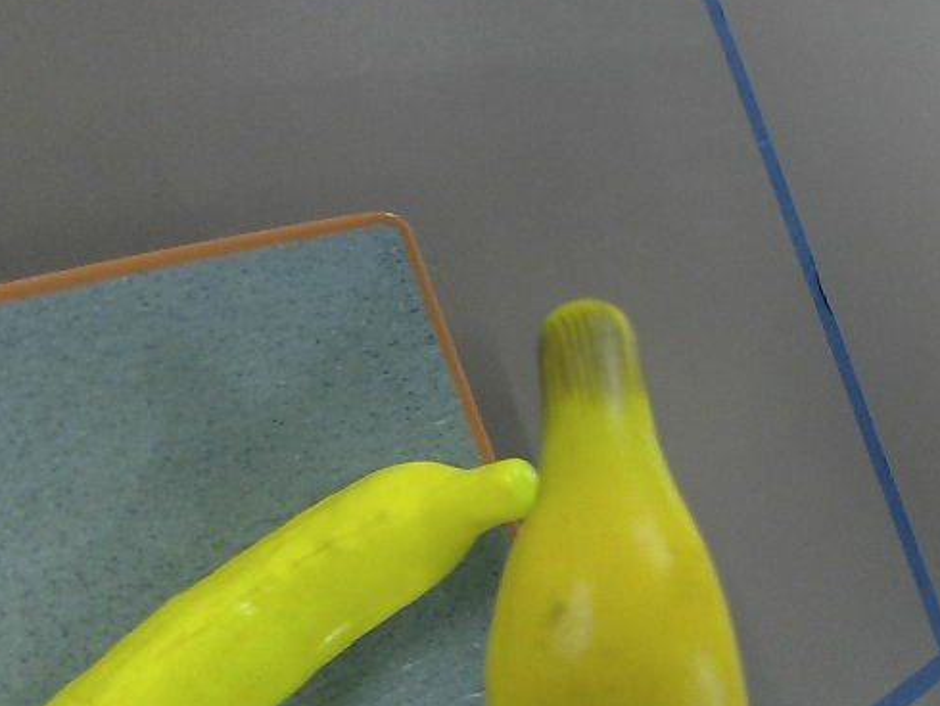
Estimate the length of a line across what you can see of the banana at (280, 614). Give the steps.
Real size ≈ 3.4 cm
Endpoints: (235, 558), (321, 666)
Size in the image = sqrt((321 - 235)^2 + (666 - 558)^2) = 138 px
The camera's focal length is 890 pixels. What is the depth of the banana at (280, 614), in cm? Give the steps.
Distance from the camera = focal length * real size / size in the image = 890 * 3.4 / 138 = 21.9 cm
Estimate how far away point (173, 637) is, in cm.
20.3
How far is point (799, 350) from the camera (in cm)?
41.9
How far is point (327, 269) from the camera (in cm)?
25.1
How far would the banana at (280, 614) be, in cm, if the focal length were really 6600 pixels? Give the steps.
Distance from the camera = focal length * real size / size in the image = 6600 * 3.4 / 138 = 162.6 cm
